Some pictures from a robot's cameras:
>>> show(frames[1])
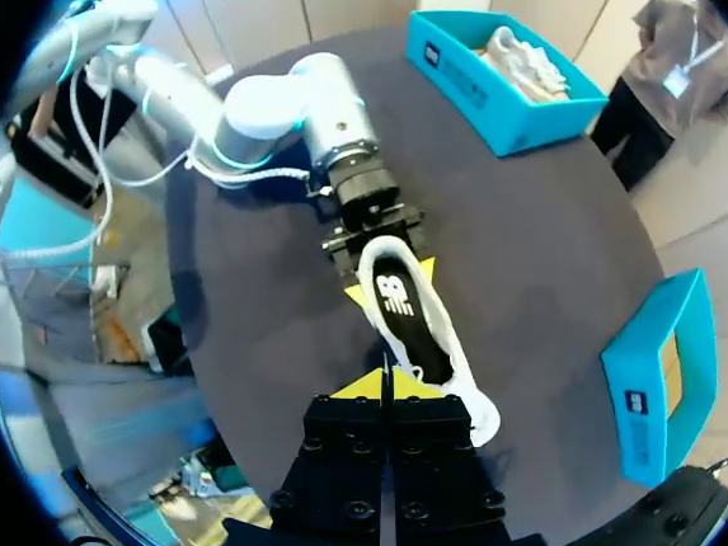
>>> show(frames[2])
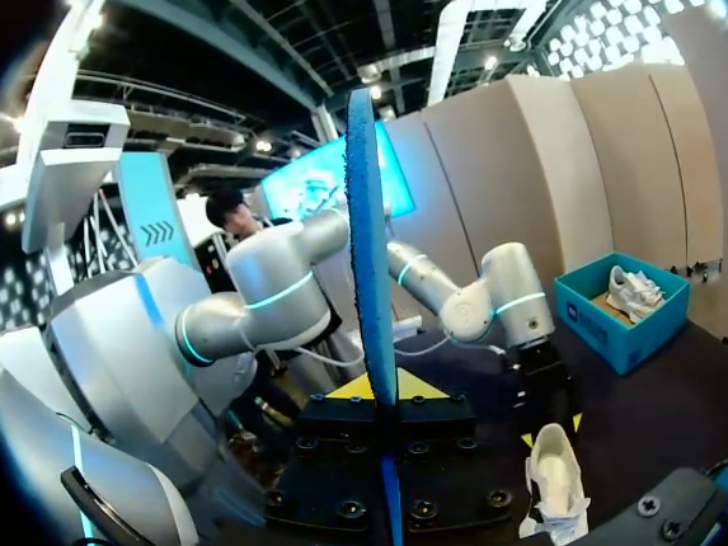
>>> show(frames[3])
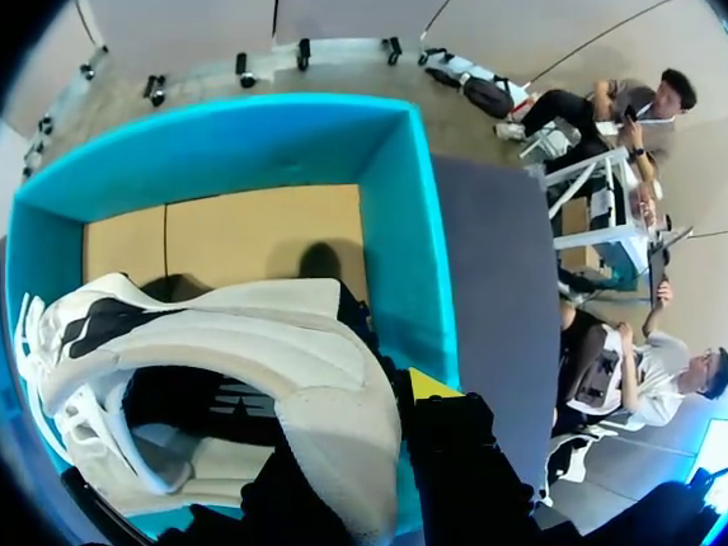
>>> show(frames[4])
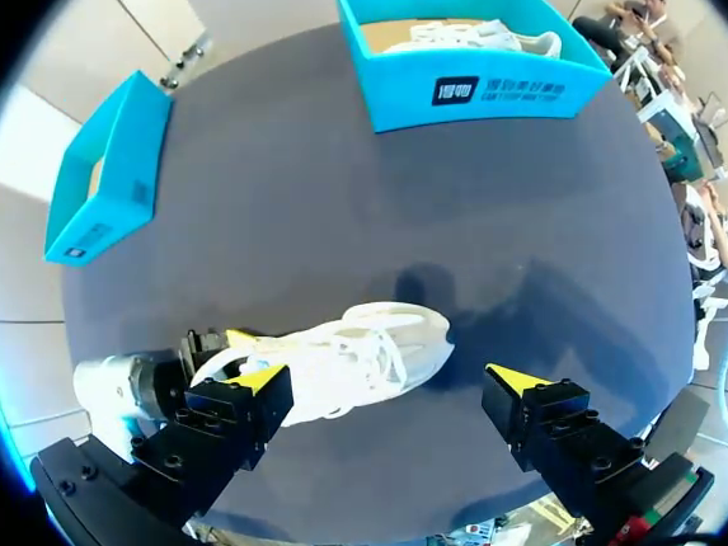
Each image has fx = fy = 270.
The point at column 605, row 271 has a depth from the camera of 28.6 cm.
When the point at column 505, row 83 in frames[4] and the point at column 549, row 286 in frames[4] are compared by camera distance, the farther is the point at column 549, row 286 in frames[4].
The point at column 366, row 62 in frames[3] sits 113.8 cm from the camera.
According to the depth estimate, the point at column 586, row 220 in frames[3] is 77.6 cm from the camera.
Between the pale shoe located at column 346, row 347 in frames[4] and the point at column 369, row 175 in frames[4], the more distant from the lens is the point at column 369, row 175 in frames[4].
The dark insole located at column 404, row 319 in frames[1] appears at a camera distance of 32.4 cm.
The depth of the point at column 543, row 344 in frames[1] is 33.8 cm.
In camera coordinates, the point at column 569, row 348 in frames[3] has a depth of 79.1 cm.
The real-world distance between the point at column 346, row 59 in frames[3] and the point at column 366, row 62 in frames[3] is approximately 11.5 cm.
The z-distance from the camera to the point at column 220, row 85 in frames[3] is 93.1 cm.
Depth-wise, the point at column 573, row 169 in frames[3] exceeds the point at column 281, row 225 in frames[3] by 61.5 cm.
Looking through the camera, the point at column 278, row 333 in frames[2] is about 38.8 cm away.
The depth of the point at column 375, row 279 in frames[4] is 31.8 cm.
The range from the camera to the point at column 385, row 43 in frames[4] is 34.7 cm.
